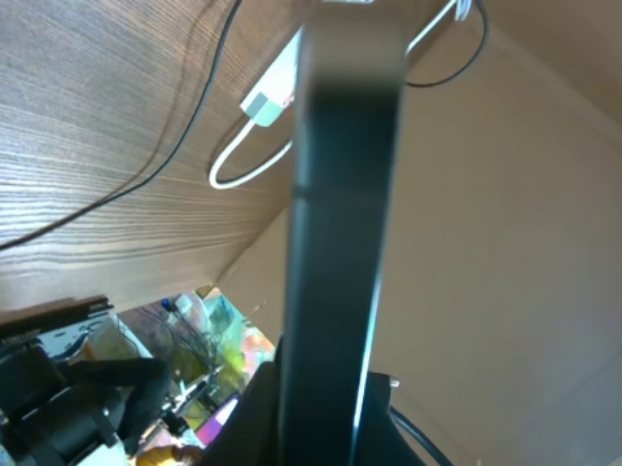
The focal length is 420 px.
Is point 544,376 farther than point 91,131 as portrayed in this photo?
Yes

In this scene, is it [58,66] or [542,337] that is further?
[542,337]

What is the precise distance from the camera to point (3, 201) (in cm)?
32.1

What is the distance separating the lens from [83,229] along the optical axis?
428mm

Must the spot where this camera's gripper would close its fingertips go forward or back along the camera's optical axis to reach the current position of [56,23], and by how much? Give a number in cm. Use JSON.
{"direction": "forward", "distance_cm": 15.5}

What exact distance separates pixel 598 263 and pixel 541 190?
164mm

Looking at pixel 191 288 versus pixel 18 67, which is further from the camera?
pixel 191 288

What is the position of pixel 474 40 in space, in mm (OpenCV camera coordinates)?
(311, -365, 796)

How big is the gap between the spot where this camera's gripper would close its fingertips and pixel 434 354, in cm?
81.6

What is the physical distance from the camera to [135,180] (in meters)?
0.431

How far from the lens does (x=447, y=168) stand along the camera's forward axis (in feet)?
2.689

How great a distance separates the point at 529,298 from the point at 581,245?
0.132 m

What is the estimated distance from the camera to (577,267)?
30.22 inches

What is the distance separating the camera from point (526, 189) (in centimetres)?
78.3

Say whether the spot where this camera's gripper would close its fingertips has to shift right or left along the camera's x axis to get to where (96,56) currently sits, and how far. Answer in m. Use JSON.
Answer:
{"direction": "left", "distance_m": 0.147}

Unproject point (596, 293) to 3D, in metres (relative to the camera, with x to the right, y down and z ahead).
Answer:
(0.519, 0.110, 0.762)

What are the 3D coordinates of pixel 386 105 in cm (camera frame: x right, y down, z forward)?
(0.8, -1.3, 4.5)

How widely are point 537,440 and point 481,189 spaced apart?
0.491 metres

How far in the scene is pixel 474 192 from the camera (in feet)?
2.650

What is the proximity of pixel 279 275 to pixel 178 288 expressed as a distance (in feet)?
0.749

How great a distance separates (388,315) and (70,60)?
0.728 meters

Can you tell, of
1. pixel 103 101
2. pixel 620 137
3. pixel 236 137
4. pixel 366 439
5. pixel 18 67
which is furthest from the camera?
pixel 620 137

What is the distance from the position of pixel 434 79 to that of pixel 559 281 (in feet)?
1.471

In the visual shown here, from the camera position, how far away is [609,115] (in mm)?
742

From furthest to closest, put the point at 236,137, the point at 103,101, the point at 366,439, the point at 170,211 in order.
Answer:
the point at 170,211
the point at 236,137
the point at 103,101
the point at 366,439

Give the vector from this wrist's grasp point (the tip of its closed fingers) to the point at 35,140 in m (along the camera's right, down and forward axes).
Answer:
(-0.199, -0.101, 0.207)

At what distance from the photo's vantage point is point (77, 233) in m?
0.422
